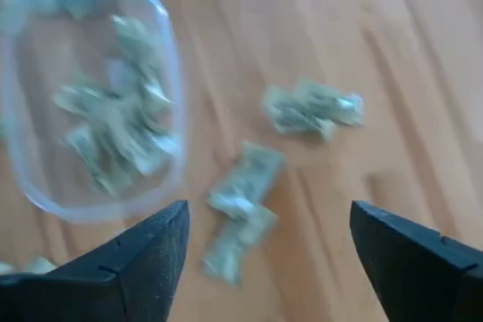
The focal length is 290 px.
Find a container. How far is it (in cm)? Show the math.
Position in the image: (61, 45)
Edge pixels: (79, 20), (110, 218)
Size in the image = sqrt((110 - 79)^2 + (218 - 20)^2) = 200 px
Real size ≈ 15.2 cm
Distance = focal length * real size / size in the image = 290 * 15.2 / 200 = 22.0 cm
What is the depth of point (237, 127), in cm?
22.0
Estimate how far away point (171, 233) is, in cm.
8.6
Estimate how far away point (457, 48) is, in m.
0.24
